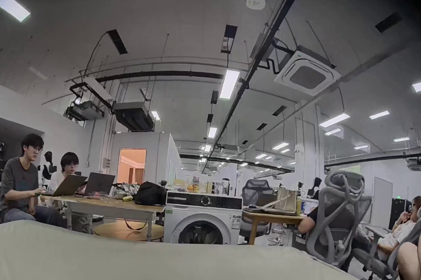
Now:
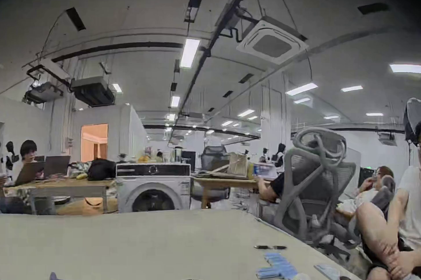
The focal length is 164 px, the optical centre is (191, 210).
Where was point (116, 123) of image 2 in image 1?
[154, 149]
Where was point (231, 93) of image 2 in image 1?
[265, 126]
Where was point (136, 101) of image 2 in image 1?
[173, 129]
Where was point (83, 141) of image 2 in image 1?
[121, 164]
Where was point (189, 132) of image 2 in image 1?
[222, 164]
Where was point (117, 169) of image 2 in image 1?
[168, 196]
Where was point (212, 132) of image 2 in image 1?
[246, 164]
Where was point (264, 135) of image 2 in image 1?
[298, 169]
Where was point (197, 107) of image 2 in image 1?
[232, 139]
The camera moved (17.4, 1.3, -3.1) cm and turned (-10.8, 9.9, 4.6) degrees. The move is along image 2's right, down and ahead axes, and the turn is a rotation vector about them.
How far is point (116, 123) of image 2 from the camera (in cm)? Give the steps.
In image 1: (154, 149)
Lens distortion: too large to triangulate
Depth by eye ~ 506.1 cm
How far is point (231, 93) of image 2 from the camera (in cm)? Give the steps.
In image 1: (265, 126)
Lens distortion: too large to triangulate
Depth by eye ~ 690.4 cm
